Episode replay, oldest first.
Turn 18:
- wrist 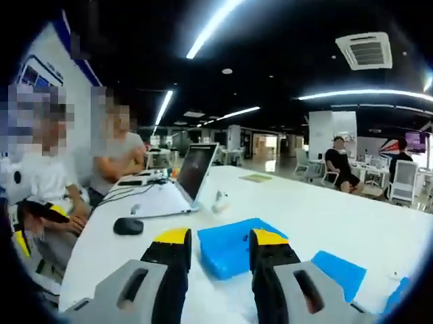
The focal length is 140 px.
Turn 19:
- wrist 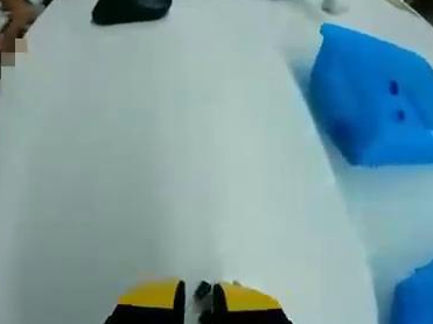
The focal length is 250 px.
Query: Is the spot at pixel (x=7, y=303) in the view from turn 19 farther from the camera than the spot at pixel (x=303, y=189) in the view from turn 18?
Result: no
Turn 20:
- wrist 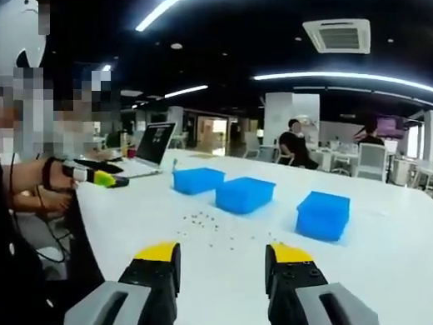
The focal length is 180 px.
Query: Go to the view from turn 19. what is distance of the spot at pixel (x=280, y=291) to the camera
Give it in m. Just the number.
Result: 0.121
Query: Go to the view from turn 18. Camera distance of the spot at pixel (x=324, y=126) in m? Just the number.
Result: 3.762
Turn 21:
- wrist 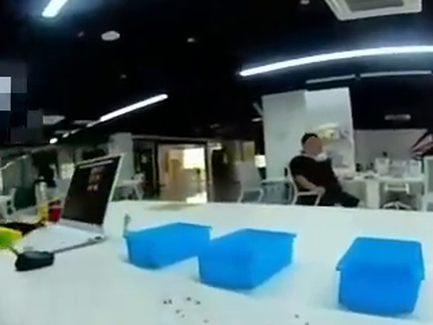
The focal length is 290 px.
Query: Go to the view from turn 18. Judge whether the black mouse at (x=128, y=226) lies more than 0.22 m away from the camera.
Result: yes
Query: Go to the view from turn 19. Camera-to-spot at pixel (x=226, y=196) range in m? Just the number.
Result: 0.147
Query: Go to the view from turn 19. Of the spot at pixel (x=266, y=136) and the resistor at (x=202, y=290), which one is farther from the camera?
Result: spot at pixel (x=266, y=136)
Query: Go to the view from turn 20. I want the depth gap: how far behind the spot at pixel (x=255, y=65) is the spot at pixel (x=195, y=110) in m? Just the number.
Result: 1.410
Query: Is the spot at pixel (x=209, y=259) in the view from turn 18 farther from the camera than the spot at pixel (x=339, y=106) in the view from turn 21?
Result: no
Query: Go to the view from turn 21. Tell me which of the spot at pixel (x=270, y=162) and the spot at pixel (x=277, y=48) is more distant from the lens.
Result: spot at pixel (x=270, y=162)
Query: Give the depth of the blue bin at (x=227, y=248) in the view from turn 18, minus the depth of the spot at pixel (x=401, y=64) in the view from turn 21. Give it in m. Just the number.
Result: -3.406
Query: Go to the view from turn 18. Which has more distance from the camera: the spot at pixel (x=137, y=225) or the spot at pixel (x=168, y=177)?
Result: spot at pixel (x=168, y=177)
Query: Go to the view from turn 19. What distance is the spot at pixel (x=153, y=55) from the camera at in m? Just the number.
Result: 0.210
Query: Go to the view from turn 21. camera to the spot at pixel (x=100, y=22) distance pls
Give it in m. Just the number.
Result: 2.610
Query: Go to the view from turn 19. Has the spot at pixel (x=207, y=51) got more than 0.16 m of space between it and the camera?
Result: yes
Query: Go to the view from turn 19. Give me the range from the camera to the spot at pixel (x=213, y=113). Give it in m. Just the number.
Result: 0.178
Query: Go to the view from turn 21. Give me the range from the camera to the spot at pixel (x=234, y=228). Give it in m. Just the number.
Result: 0.826
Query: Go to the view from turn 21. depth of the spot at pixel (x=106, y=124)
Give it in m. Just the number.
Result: 4.907
